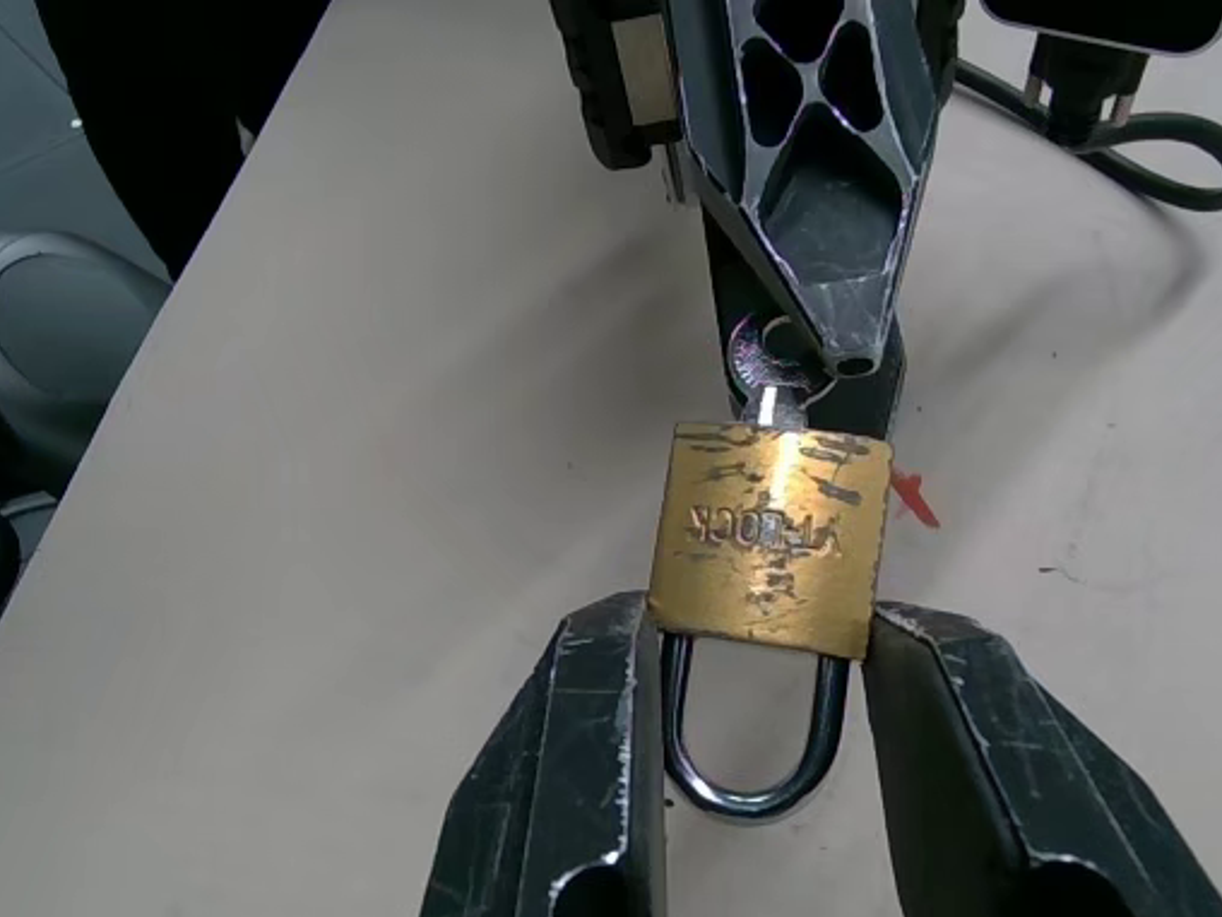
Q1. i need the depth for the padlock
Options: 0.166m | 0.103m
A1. 0.103m

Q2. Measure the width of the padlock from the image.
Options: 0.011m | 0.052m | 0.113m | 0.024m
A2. 0.024m

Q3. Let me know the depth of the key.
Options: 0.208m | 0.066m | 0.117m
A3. 0.117m

